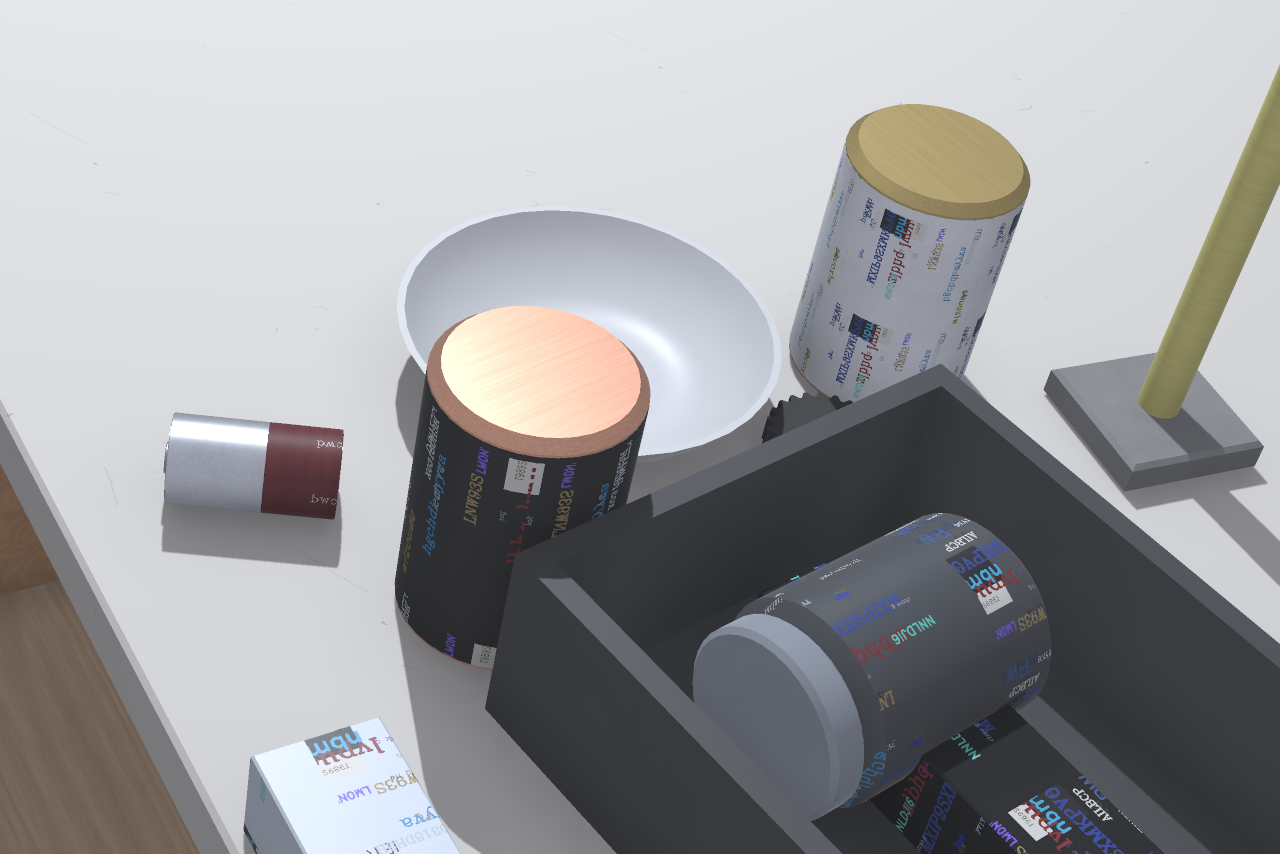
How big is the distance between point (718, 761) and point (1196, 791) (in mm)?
213

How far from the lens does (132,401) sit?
2.792 feet

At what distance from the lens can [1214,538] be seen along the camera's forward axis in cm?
90.3

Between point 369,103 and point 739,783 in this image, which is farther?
point 369,103

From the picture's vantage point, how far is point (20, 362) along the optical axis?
856 mm

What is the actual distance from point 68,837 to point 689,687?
82.4 cm

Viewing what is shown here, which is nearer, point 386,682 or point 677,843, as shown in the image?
point 677,843

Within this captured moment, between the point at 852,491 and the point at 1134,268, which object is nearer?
the point at 852,491

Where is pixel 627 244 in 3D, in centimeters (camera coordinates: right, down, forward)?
(-0.5, -7.6, 94.0)

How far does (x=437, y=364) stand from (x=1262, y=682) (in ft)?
0.96

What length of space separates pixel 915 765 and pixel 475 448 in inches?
6.98

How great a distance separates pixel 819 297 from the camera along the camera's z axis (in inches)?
35.59

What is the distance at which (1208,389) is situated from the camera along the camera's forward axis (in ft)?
3.12

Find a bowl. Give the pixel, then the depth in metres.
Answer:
[620,289], 0.938 metres

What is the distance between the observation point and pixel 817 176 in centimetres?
104.7

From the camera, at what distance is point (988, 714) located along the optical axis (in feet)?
2.46

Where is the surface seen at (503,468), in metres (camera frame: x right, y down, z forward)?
(-0.043, 0.013, 0.715)

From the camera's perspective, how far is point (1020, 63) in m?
1.16
